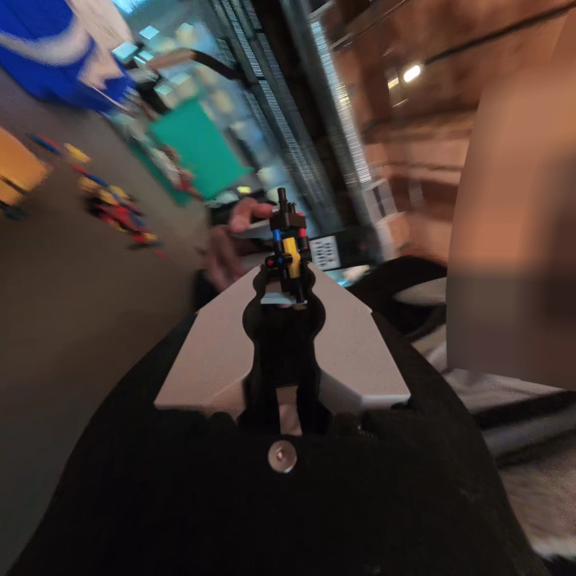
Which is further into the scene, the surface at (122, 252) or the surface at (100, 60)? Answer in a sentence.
Ranking the surface at (122, 252) and the surface at (100, 60) by depth, the farther comes out as the surface at (100, 60).

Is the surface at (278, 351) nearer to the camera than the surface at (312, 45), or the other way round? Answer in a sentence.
Weighing the surface at (312, 45) against the surface at (278, 351) for camera distance, the nearer is the surface at (278, 351).

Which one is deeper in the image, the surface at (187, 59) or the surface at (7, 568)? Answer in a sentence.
Seen from the camera, of the surface at (7, 568) and the surface at (187, 59) the further one is the surface at (187, 59).

